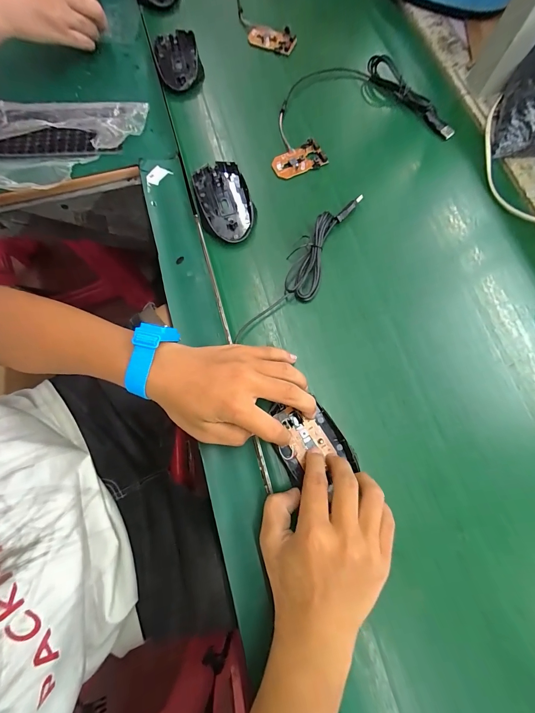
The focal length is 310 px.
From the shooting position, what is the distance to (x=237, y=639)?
62.5 centimetres

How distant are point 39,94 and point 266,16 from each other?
1.316ft

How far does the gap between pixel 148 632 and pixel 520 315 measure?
23.79 inches

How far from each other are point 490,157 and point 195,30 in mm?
476

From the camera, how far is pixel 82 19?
0.395m

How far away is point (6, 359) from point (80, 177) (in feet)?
0.795

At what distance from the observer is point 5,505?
0.922ft

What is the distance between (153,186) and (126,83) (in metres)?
0.183

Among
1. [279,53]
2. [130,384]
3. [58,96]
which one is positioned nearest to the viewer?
[130,384]

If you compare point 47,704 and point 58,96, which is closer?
point 47,704

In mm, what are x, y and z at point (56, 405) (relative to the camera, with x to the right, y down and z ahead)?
(-295, 68, 427)

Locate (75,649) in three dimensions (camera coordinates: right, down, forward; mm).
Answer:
(-177, 270, 282)

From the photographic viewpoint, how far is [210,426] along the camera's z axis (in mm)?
260

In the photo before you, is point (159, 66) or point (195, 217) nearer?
point (195, 217)

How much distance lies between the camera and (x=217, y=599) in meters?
0.400

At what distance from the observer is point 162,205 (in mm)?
371

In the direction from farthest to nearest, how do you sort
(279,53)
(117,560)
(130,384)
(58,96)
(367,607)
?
(279,53) > (58,96) > (117,560) > (130,384) > (367,607)

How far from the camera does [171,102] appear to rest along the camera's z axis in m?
0.426

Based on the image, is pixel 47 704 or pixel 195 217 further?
pixel 195 217

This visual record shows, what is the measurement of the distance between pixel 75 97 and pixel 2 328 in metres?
0.353

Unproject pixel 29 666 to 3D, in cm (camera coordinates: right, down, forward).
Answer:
(-18.0, 23.4, 23.1)

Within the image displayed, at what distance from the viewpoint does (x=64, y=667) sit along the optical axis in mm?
263

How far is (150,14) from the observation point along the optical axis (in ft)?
1.552
